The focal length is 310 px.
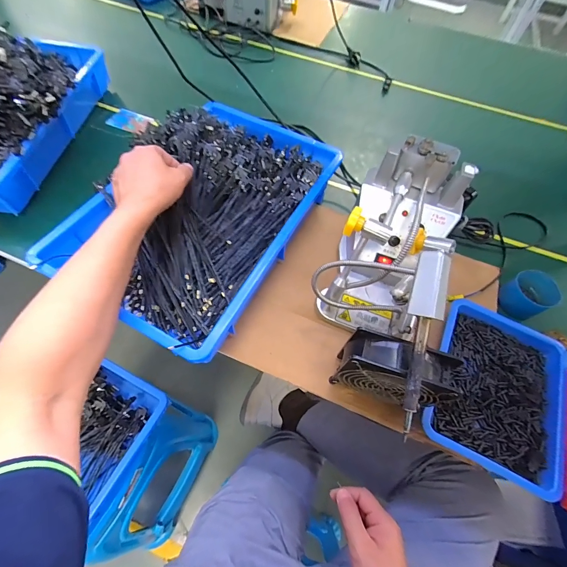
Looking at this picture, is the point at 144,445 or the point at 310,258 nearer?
the point at 310,258

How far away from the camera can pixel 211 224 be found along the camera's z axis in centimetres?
50.6

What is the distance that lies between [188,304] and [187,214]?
5.69 inches

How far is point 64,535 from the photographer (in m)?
0.195

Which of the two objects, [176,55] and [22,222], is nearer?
[22,222]

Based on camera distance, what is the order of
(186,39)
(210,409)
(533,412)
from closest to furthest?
(533,412)
(186,39)
(210,409)

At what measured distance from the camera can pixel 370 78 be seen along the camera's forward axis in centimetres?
83.0

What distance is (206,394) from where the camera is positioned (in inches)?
42.90

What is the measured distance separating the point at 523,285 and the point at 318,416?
47.0cm

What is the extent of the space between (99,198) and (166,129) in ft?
0.502

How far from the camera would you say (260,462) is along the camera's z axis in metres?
0.590

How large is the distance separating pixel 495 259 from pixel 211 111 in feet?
1.946

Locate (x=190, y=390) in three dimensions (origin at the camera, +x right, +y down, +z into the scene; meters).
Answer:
(-0.325, 0.375, 1.077)

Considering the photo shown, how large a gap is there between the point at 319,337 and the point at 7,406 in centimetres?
34.2

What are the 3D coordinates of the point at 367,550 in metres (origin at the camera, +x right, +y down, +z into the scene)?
(0.097, 0.310, 0.356)

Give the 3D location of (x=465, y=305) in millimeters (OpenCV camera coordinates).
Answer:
(274, 33, 462)

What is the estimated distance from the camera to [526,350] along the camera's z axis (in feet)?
1.453

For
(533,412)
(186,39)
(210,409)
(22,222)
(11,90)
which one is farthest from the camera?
(210,409)

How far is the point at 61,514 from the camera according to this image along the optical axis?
19.7 cm

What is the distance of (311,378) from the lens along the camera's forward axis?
42.7 cm

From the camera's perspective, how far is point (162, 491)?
3.173 feet

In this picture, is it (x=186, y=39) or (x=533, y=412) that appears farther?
(x=186, y=39)

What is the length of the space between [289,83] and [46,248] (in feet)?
2.342
